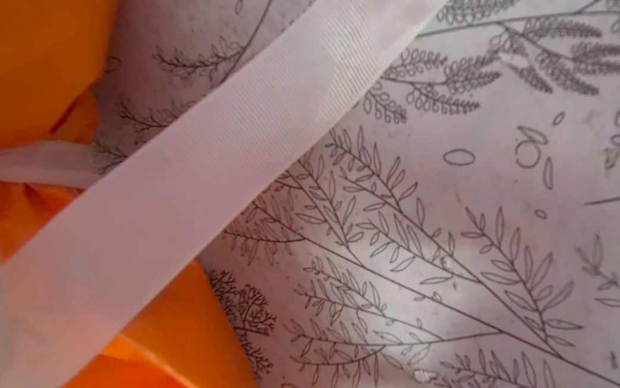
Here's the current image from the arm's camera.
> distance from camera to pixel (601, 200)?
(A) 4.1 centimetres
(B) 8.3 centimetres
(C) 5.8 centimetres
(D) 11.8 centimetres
B
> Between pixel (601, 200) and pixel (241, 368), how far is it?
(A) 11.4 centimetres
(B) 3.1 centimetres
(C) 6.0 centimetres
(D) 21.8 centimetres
A
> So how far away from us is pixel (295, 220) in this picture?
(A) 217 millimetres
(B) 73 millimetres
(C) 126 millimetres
C
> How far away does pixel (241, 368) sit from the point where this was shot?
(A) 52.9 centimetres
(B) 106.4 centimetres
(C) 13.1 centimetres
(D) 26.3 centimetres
C
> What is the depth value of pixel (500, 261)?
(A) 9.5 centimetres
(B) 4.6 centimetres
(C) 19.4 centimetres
A
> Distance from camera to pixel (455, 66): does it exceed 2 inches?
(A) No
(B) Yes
B
